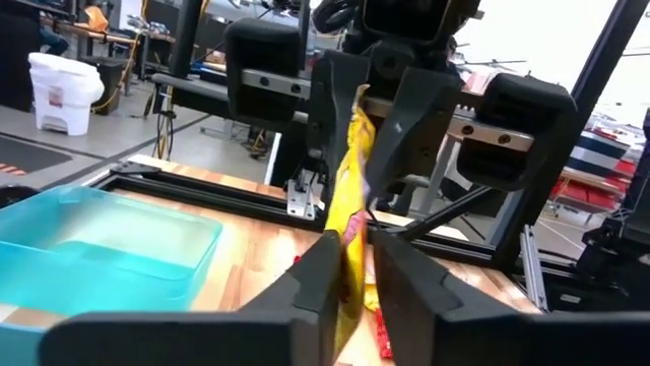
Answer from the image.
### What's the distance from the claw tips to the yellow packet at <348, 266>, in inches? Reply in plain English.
The separation between the fingertips and the yellow packet at <348, 266> measures 0.6 inches.

